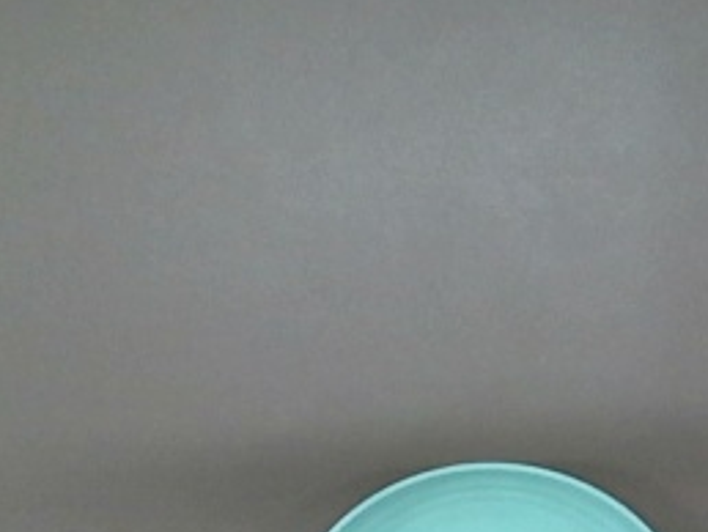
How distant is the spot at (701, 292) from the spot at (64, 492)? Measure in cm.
Around 31.0cm
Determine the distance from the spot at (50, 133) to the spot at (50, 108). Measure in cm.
Around 1.1cm
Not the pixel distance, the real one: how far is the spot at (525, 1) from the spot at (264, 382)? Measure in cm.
Around 20.7cm
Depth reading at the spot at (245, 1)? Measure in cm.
Around 50.0cm
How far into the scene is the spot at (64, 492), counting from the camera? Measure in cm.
Around 50.5cm
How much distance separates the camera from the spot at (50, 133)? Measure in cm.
Around 50.8cm
